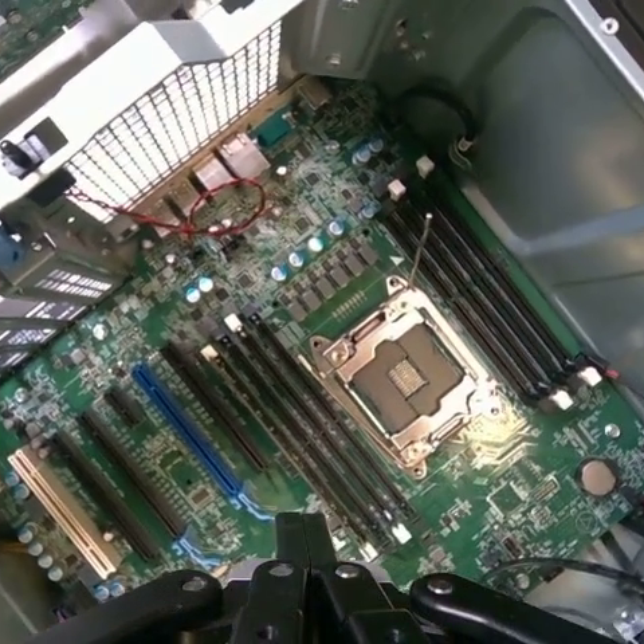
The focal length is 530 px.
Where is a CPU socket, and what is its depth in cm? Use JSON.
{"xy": [407, 376], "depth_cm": 30.1}
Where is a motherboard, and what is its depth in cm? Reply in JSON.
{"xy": [275, 368], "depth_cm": 29.6}
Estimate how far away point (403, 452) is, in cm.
29.6
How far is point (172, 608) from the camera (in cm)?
8.6
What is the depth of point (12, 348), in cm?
26.4
